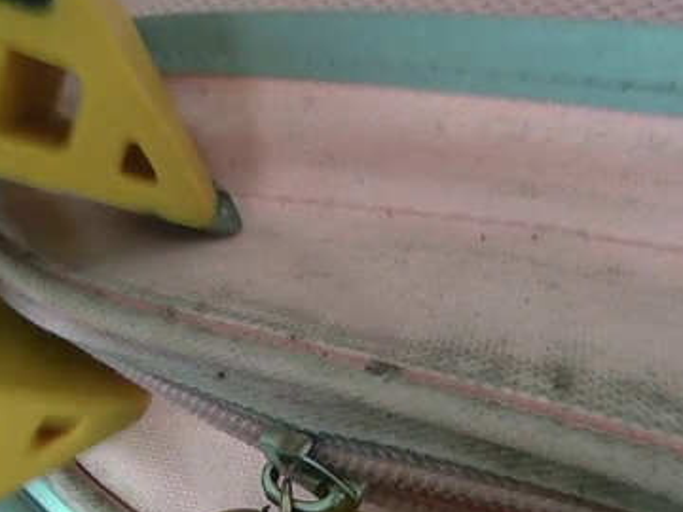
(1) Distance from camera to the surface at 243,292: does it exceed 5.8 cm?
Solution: yes
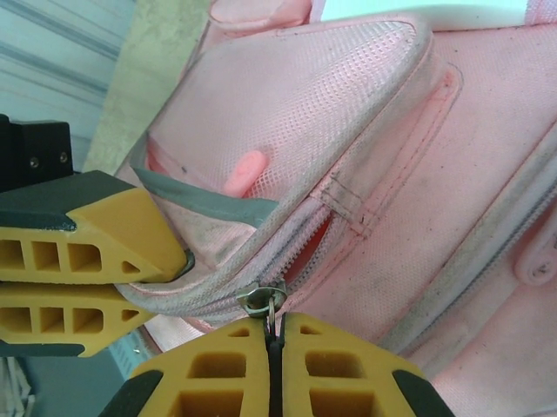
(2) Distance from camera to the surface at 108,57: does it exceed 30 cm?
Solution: yes
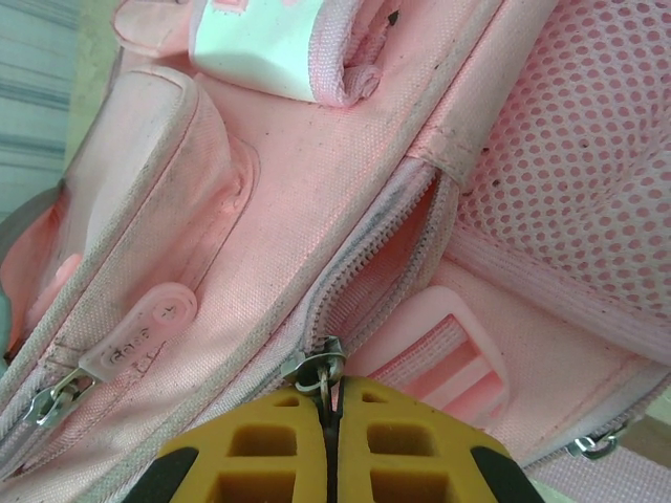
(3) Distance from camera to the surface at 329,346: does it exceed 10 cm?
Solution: no
